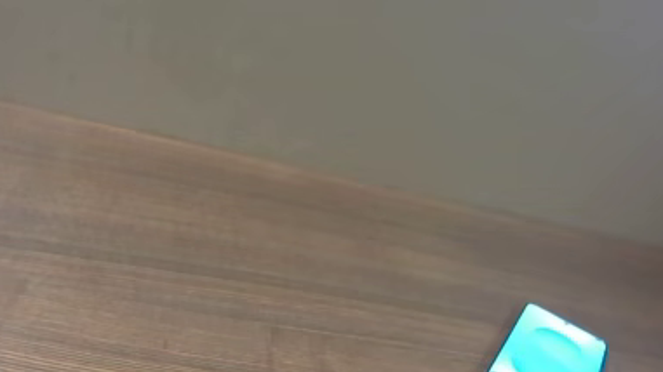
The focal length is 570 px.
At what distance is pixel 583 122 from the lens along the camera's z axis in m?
0.69

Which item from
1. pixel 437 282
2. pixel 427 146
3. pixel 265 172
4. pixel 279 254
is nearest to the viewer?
pixel 279 254

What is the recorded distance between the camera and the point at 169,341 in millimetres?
339

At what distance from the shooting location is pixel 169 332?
0.35m

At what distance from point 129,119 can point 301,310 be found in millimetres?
319

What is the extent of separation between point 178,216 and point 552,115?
44.1 centimetres

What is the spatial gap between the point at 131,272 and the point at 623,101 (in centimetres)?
57.3

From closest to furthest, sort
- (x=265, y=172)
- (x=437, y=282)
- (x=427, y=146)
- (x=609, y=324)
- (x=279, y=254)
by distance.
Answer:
(x=279, y=254) < (x=437, y=282) < (x=609, y=324) < (x=265, y=172) < (x=427, y=146)

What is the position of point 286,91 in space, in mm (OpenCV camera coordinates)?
(-51, -102, 617)

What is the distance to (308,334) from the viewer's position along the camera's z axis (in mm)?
392

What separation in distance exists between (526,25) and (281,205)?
0.32 m

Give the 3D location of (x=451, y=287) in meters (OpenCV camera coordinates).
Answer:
(0.105, 0.092, 0.521)

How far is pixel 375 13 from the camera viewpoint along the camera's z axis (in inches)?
23.42

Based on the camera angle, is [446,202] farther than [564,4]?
Yes

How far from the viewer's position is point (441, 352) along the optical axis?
16.85 inches

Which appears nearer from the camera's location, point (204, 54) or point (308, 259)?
point (308, 259)

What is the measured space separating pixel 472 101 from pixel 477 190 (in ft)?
0.38

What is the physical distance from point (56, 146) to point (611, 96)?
1.961 ft

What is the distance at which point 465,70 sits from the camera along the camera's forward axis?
639 millimetres

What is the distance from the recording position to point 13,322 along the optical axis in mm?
308

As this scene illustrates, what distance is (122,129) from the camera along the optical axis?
0.60 m

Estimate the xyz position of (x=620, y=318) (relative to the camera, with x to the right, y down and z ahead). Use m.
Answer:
(0.272, 0.128, 0.574)
